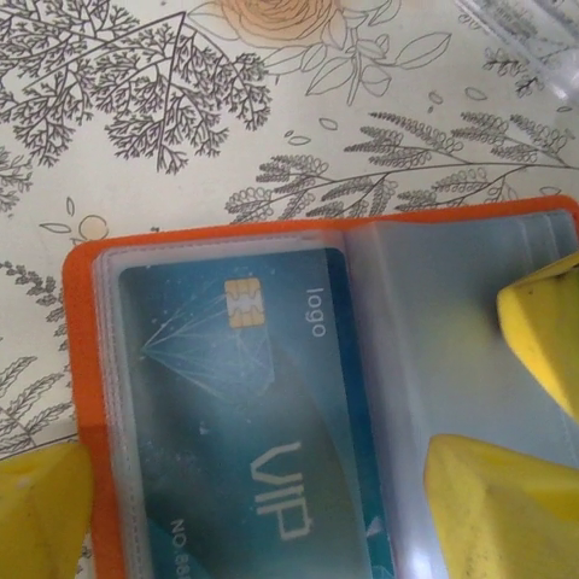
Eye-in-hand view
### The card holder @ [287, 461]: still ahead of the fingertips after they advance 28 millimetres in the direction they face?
no

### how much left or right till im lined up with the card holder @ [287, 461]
right 7 millimetres

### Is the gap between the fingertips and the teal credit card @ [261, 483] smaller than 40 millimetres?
yes

